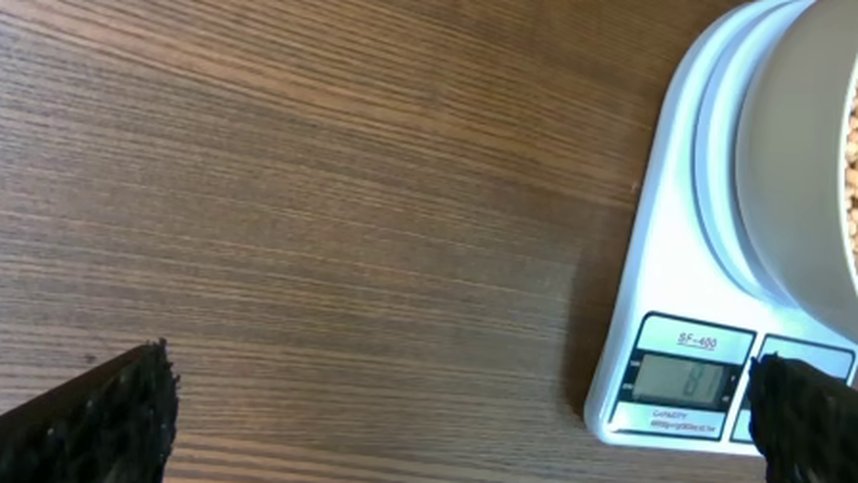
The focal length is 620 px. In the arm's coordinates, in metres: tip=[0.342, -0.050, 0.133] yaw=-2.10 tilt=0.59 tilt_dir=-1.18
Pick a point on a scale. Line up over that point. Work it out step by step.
Scale: at (703, 313)
Where the gripper would land: (328, 255)
Error right in the picture ≈ 0.157 m
Error up in the picture ≈ -0.030 m
Picture right, in the arm's axes = (cos(yaw), sin(yaw)) = (cos(-2.10), sin(-2.10)) = (-0.505, -0.863)
Picture up, in the arm's axes = (-sin(yaw), cos(yaw)) = (0.863, -0.505)
Move = error right × picture right + error up × picture up = 0.157 × (-0.505, -0.863) + (-0.030) × (0.863, -0.505) = (-0.105, -0.120) m
New position = tip + move = (0.342, -0.050) + (-0.105, -0.120) = (0.237, -0.170) m
Length of the move = √((-0.105)² + (-0.120)²) = 0.159 m
Lined up before moving (within 0.02 m)? 0.159 ≥ 0.02, so no
